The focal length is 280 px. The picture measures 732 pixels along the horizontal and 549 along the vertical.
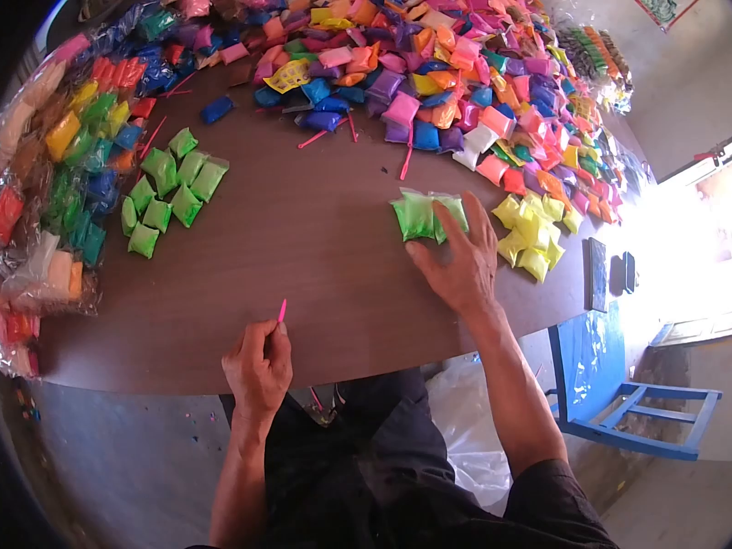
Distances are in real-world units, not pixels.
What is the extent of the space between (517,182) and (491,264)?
214 millimetres

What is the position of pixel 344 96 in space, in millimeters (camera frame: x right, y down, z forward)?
(-48, -323, 438)

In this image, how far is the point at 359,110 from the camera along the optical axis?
0.45 meters

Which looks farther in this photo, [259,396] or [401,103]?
[401,103]

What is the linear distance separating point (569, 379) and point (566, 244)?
445mm

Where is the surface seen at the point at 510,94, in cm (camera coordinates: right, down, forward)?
(28.9, -37.6, 43.5)

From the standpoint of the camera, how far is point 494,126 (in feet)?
1.43

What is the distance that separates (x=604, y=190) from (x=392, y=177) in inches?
22.58

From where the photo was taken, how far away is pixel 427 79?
42.1 centimetres

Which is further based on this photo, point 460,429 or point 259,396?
point 460,429

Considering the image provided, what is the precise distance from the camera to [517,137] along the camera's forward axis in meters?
0.44

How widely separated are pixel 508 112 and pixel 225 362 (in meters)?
0.63

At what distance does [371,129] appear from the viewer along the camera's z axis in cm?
44.8

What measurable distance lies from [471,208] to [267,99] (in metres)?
0.41

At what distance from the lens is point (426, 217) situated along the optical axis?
38.6cm

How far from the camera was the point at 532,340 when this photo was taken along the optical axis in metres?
1.11

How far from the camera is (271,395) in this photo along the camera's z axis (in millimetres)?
298

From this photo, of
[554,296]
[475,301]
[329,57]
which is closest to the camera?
[475,301]

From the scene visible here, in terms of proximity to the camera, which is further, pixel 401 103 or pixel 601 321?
pixel 601 321

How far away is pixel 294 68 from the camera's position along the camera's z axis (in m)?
0.40

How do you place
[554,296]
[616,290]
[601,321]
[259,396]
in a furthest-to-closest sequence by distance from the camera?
[601,321] > [616,290] > [554,296] > [259,396]

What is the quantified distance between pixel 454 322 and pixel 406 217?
0.17 meters

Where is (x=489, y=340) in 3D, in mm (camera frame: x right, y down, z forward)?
(157, 87, 331)
